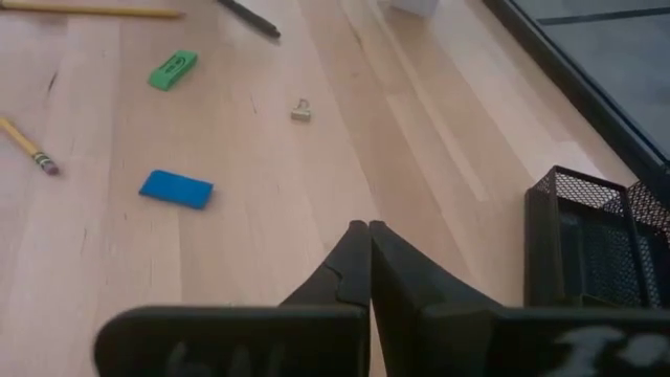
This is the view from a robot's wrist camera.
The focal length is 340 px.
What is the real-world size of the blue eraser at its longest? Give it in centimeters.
4.7 cm

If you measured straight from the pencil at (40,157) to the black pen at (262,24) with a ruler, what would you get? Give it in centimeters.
23.4 cm

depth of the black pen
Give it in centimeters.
35.9 cm

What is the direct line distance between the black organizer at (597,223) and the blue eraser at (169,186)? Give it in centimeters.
31.3 cm

